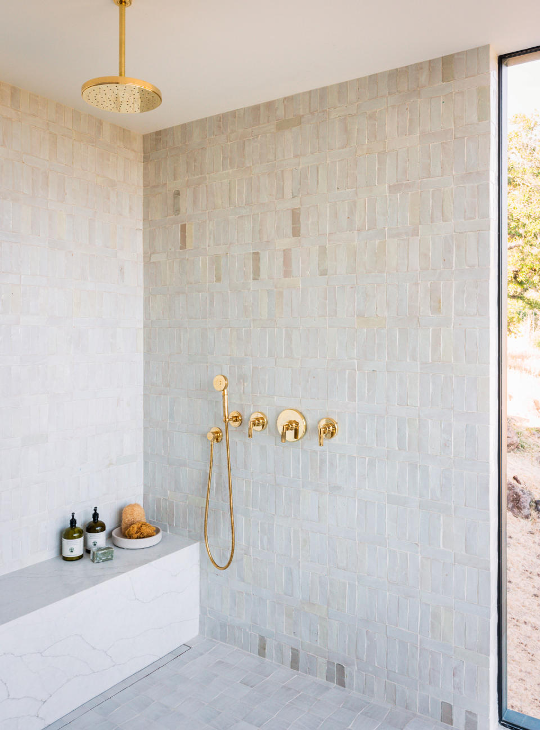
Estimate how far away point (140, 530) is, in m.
2.588
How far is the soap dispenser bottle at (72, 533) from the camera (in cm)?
242.4
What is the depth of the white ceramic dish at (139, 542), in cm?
255.5
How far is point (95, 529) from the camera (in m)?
2.480
